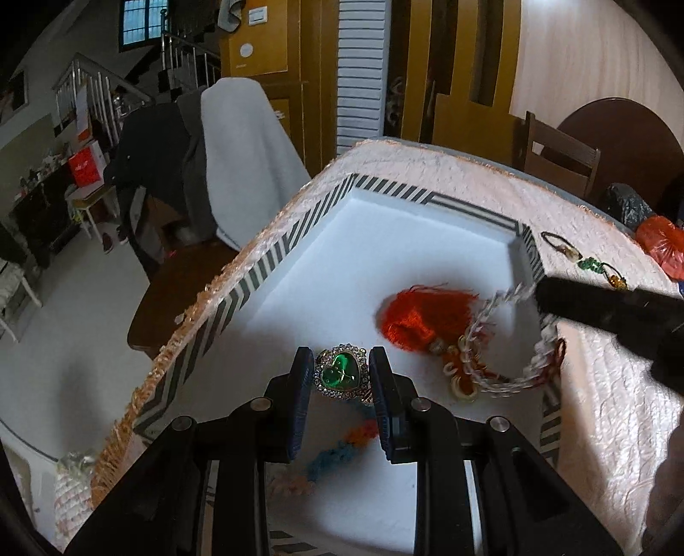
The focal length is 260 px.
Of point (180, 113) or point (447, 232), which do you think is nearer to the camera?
point (447, 232)

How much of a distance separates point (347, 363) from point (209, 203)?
0.71m

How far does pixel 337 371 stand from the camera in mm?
117

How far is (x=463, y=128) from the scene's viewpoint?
0.79 meters

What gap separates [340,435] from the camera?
5.31 inches

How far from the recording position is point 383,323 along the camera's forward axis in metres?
0.18

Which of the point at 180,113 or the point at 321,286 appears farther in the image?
the point at 180,113

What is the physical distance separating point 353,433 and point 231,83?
2.705 feet

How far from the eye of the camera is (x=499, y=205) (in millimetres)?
348

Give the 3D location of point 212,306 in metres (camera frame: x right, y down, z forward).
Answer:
(-0.083, 0.012, 0.154)

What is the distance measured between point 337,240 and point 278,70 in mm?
964

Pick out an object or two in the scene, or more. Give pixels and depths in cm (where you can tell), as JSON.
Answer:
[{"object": "red bag", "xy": [658, 243]}, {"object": "draped chair", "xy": [248, 158], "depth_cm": 63.0}, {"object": "white braided chain", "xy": [468, 350]}, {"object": "green heart-shaped watch", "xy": [341, 371], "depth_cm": 11.7}]

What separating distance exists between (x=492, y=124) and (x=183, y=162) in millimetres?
1055

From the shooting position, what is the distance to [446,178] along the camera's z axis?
39.7 centimetres

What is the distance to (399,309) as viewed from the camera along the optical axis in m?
0.18

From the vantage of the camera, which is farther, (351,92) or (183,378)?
(351,92)

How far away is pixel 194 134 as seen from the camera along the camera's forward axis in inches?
21.99

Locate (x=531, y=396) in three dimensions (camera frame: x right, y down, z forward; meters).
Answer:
(0.136, 0.078, 0.141)
